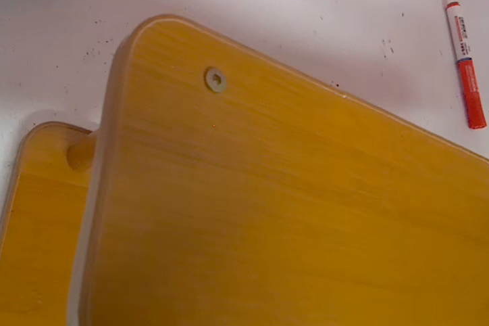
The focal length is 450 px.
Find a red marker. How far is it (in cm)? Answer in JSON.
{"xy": [452, 8], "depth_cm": 54.6}
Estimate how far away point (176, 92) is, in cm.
12.1
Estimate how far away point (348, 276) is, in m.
0.14
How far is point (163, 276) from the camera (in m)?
0.11
